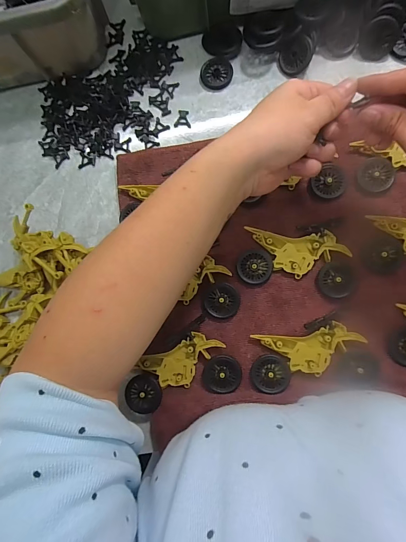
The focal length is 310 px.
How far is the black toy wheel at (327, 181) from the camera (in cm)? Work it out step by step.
Edges: (327, 163), (327, 200)
Physical size ≈ 3.9 cm
Apparent size = 200 - 163 = 37 px
Depth = focal length × physical size / apparent size = 310 × 3.9 / 37 = 32.7 cm
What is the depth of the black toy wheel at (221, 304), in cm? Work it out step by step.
Edges: (203, 301), (240, 301)
Physical size ≈ 3.9 cm
Apparent size = 240 - 203 = 37 px
Depth = focal length × physical size / apparent size = 310 × 3.9 / 37 = 32.7 cm
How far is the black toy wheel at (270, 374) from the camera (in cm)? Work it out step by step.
Edges: (249, 374), (291, 374)
Physical size ≈ 4.2 cm
Apparent size = 291 - 249 = 42 px
Depth = focal length × physical size / apparent size = 310 × 4.2 / 42 = 31.0 cm
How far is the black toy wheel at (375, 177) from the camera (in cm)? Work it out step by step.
Edges: (356, 175), (395, 175)
Physical size ≈ 4.0 cm
Apparent size = 395 - 356 = 39 px
Depth = focal length × physical size / apparent size = 310 × 4.0 / 39 = 31.8 cm
